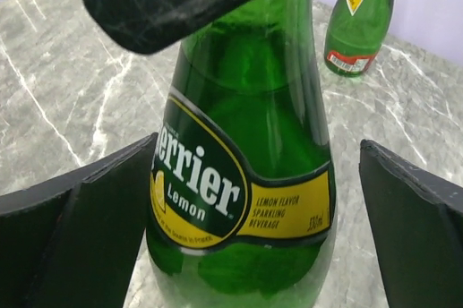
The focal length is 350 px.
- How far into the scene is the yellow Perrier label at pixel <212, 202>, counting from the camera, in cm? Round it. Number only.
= 8
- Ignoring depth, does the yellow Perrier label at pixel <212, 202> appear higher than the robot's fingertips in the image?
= no
